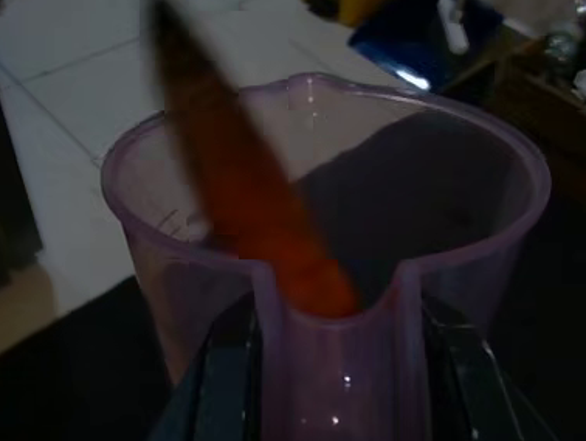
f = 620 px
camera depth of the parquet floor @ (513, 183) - not in view
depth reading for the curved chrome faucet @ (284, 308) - curved chrome faucet not visible
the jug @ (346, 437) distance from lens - 0.094 m
